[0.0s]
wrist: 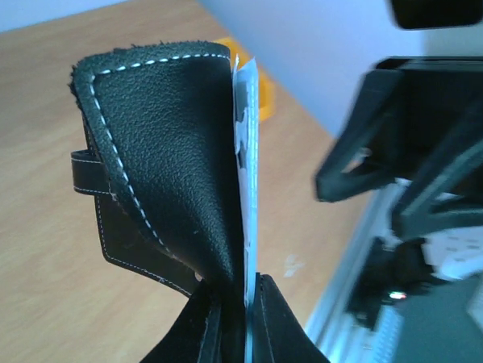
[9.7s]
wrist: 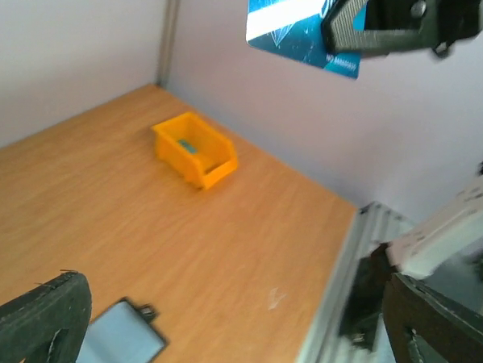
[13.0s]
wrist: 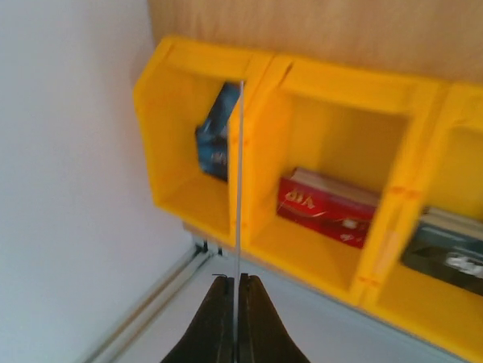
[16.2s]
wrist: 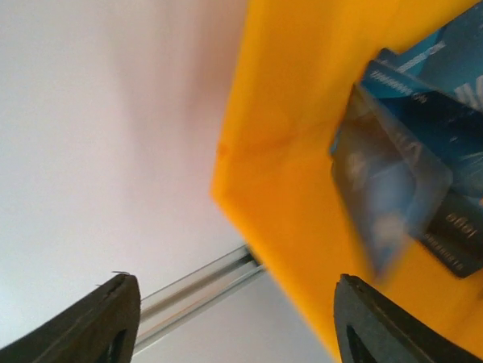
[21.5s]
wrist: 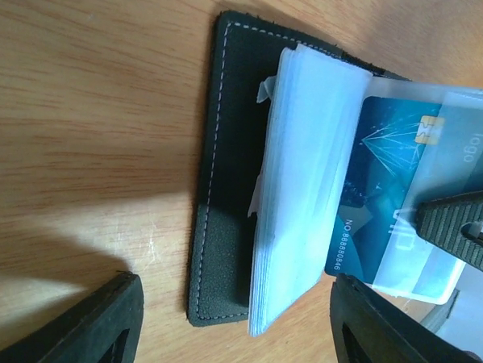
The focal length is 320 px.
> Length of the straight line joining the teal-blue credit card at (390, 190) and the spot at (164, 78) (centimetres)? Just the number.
10.5
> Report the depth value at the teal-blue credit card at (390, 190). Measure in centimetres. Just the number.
13.7
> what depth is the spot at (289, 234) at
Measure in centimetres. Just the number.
11.2
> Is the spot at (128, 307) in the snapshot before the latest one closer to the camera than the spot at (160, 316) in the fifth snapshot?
Yes
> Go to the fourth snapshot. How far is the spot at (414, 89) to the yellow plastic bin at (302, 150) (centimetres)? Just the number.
5.9
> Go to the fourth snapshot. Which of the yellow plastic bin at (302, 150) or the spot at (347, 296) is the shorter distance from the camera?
spot at (347, 296)
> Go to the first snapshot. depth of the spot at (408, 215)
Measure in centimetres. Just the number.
11.2
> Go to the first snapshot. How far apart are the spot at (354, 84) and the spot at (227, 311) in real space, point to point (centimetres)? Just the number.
76.2
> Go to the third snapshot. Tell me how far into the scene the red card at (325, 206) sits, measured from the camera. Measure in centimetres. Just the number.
30.5
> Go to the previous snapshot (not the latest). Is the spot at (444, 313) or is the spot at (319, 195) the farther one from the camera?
spot at (319, 195)
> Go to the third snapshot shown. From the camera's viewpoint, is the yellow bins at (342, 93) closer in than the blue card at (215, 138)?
Yes
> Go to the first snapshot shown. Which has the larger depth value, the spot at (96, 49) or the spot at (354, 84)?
spot at (354, 84)
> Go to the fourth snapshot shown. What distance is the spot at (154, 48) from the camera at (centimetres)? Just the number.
13.7
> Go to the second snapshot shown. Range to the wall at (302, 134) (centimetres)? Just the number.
85.1
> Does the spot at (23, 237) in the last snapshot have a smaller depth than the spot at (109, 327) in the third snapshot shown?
Yes
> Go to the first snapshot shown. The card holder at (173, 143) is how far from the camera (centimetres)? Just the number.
6.7
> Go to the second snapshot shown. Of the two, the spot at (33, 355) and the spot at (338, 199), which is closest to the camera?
spot at (33, 355)
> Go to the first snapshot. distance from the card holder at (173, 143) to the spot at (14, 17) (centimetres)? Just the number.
62.3
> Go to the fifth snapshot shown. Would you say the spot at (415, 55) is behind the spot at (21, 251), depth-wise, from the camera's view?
Yes
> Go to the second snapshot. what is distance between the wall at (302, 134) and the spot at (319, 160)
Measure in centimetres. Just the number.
8.8
